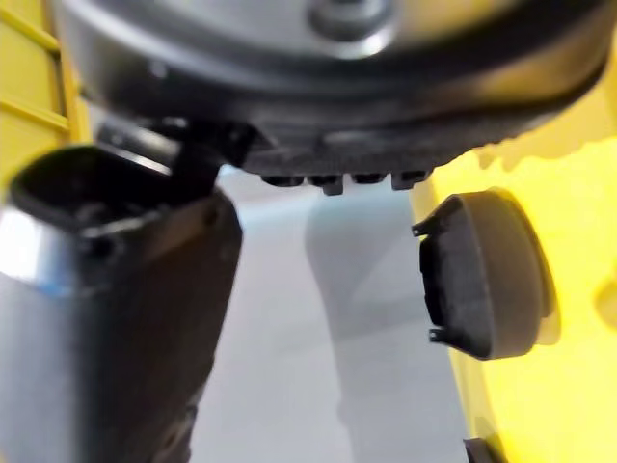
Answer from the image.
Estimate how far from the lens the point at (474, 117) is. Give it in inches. Roughly 2.1 in.
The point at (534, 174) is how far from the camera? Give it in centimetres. Its depth is about 17.4 cm.
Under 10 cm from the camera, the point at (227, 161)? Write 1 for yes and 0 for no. 1
